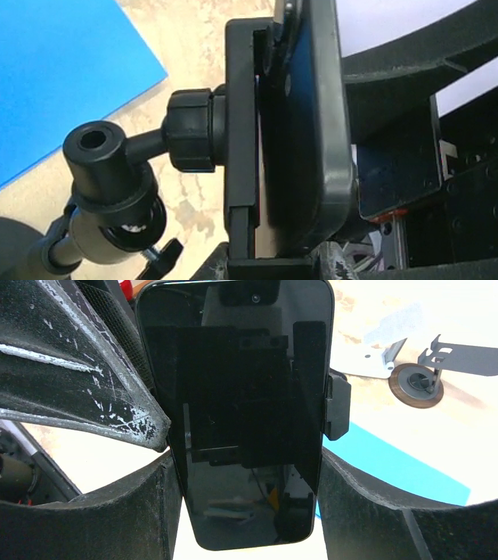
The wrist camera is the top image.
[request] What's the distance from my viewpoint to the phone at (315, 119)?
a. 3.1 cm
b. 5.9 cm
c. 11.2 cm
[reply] c
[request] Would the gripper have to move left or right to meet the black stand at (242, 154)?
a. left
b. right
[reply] a
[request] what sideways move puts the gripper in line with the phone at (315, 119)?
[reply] right by 0.9 cm
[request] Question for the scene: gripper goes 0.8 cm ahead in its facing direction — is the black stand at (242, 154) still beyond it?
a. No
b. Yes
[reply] b
